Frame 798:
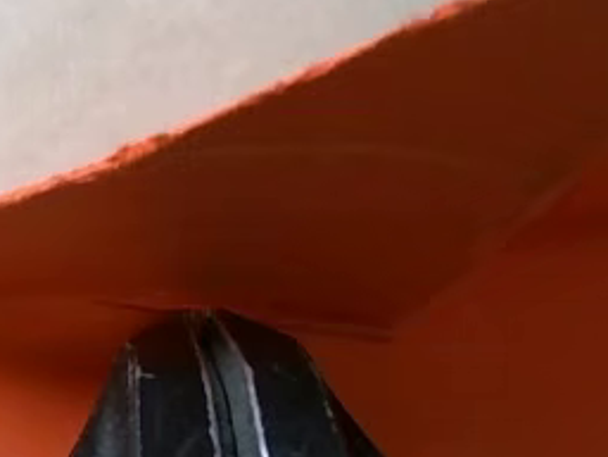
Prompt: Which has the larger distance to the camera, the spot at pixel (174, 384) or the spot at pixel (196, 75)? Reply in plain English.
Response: I'd go with the spot at pixel (196, 75).

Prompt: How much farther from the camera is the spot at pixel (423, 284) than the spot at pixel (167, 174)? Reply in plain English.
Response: Depth difference is 2.2cm.

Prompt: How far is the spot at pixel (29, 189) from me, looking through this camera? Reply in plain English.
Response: Its depth is about 7.6cm.

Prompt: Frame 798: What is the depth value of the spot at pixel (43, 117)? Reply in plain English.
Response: It's about 10.5cm away.

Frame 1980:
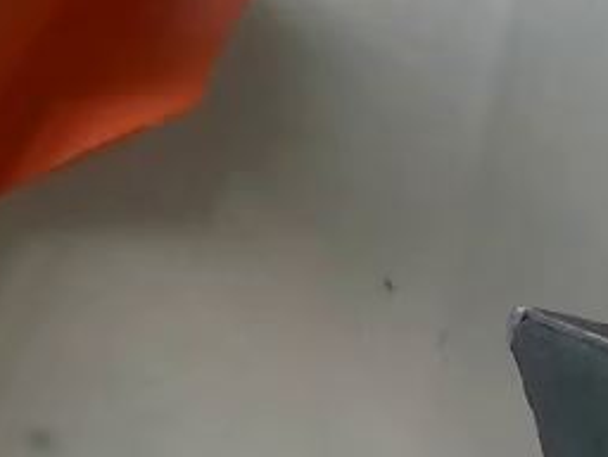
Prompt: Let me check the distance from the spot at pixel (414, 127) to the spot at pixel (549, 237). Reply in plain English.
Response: Approximately 4.0cm.

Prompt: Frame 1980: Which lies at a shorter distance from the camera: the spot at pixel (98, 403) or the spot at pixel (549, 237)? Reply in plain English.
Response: The spot at pixel (98, 403), I think.

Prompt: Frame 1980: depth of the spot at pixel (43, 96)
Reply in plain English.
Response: Depth: 17.1cm.

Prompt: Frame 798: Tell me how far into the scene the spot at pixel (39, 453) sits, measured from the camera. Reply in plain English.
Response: I'd estimate 8.7cm.

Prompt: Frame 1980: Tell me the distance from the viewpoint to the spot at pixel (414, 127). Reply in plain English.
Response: 22.2cm, roughly.

